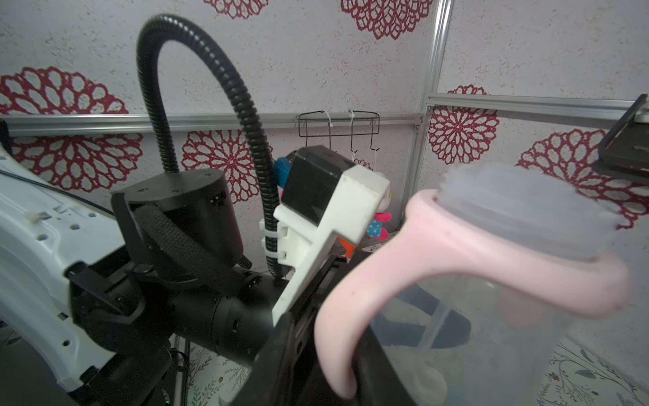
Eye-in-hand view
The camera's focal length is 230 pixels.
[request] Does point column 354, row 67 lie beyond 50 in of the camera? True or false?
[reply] False.
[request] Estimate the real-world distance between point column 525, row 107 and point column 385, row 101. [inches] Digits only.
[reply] 12.6
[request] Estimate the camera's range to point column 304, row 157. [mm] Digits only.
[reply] 110
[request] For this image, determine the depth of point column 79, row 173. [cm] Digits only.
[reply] 44.2
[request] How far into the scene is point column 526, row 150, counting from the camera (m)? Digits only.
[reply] 0.519
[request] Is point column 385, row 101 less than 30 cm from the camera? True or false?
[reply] False.
